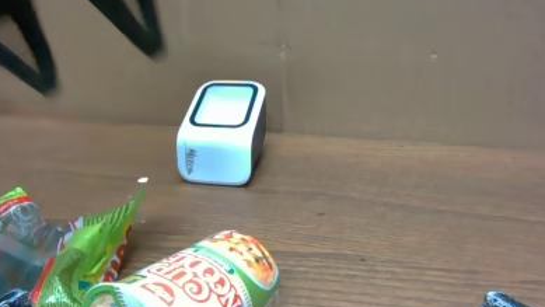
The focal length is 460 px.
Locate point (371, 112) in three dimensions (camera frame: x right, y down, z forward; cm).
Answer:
(13.5, -5.5, 62.4)

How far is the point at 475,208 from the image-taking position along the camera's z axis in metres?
0.47

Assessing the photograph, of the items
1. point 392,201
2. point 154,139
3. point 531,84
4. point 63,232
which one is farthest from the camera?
point 154,139

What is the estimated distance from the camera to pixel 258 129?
1.764ft

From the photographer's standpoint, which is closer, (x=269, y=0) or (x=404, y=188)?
(x=404, y=188)

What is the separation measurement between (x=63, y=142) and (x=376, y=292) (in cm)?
51.5

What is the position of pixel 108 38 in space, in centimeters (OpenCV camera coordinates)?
(-25.2, -17.6, 68.5)

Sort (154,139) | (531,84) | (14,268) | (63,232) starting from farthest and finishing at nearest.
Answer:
1. (154,139)
2. (531,84)
3. (63,232)
4. (14,268)

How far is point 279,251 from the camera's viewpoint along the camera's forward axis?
1.366 ft

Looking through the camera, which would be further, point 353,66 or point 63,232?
point 353,66

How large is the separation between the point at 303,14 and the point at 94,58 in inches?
13.52

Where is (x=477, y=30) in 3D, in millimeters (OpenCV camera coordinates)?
(242, -146, 544)

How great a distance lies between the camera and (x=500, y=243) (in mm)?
415

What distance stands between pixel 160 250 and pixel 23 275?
0.12 m

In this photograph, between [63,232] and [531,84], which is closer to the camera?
[63,232]

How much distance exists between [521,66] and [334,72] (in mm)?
223

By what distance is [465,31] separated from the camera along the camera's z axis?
0.55 meters

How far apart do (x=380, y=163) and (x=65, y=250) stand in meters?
0.37

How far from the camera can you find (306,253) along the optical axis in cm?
41.3

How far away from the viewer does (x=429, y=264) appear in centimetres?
39.4

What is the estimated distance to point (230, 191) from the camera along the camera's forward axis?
518 mm

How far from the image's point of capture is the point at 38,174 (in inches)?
22.60

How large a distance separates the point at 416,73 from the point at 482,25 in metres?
0.09
